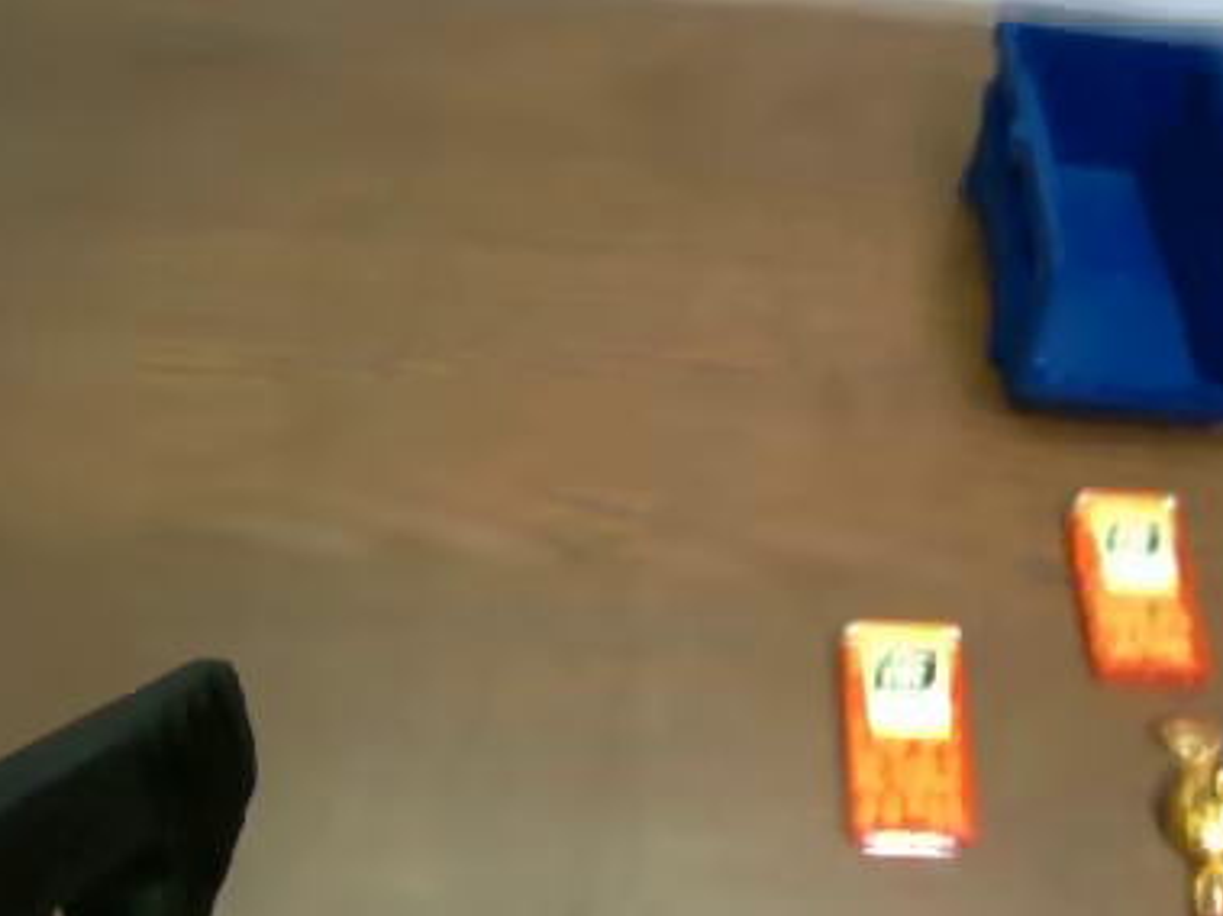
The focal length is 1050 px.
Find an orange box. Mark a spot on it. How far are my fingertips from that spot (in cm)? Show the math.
Where the fingertips would meet: at (735, 734), depth: about 9.6 cm
Orange box: at (901, 656), depth: about 33.1 cm
Forward = object depth - fingertip depth = 33.1 - 9.6 = 23.5 cm
Right of the fingertips: about 5.3 cm
Down from the fingertips: about 6.2 cm
Straight-line distance = sqrt(forward^2 + right^2 + down^2) = sqrt(23.5^2 + 5.3^2 + 6.2^2) = 24.9 cm
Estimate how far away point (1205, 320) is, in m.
0.425
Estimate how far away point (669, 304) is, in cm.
43.5
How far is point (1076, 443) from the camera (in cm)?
40.5
